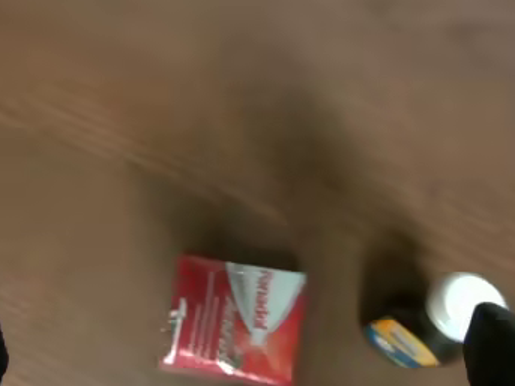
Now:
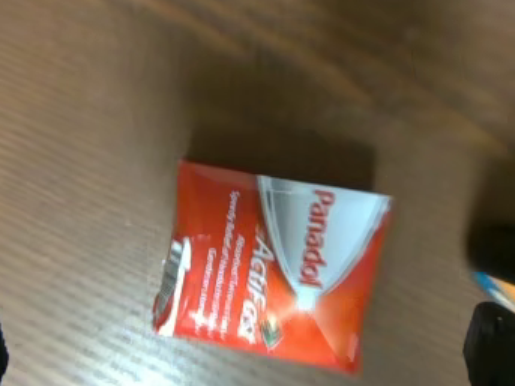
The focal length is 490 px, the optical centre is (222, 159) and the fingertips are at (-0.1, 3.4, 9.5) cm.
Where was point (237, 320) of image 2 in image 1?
[215, 351]
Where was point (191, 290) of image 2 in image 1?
[185, 331]
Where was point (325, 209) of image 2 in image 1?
[267, 281]
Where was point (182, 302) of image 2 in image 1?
[180, 339]
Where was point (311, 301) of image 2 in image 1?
[261, 338]
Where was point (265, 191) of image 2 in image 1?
[230, 271]
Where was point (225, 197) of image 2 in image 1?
[206, 274]
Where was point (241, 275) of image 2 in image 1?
[217, 322]
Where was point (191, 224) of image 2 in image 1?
[186, 289]
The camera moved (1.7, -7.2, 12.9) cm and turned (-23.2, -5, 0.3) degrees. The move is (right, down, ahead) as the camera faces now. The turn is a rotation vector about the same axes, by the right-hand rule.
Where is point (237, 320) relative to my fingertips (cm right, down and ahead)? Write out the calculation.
Same point in image 1: (215, 351)
Lens distortion: small
Without the rotation = (215, 351) rotated by (23.2, 5, -0.3) degrees = (258, 144)
Shift in y = 144 - 320 = -176 px
Pixels from centre = 144 - 159 = -15 px
Depth = (focal length * move down - pixels from centre * move ahead) / shift = (490 * (-7.2) - (-15) * 12.9) / (-176) = (-3528 - (-193.5)) / (-176) = -3334.5 / (-176) = 18.9 cm
Right of the camera = (x - centre x) * depth / focal length = (237 - 222) * 18.9 / 490 = 0.6 cm
Down from the camera = (y - centre y) * depth / focal length = (320 - 159) * 18.9 / 490 = 6.2 cm
Offset = (right, down, depth) - fingertips = (0.6, 6.2, 18.9) - (-0.1, 3.4, 9.5) = (0.7, 2.8, 9.4) cm
Would closing now pinch that exact spot? no
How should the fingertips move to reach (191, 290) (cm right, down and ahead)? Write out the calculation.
Same point in image 1: (185, 331)
Lens distortion: small
Without the rotation = (185, 331) rotated by (23.2, 5, -0.3) degrees = (230, 126)
Shift in y = 126 - 290 = -164 px
Pixels from centre = 126 - 159 = -33 px
Depth = (focal length * move down - pixels from centre * move ahead) / shift = (490 * (-7.2) - (-33) * 12.9) / (-164) = (-3528 - (-425.7)) / (-164) = -3102.3 / (-164) = 18.9 cm
Right of the camera = (x - centre x) * depth / focal length = (191 - 222) * 18.9 / 490 = -1.2 cm
Down from the camera = (y - centre y) * depth / focal length = (290 - 159) * 18.9 / 490 = 5.1 cm
Offset = (right, down, depth) - fingertips = (-1.2, 5.1, 18.9) - (-0.1, 3.4, 9.5) = (-1.1, 1.7, 9.4) cm
Would closing now pinch that exact spot? no
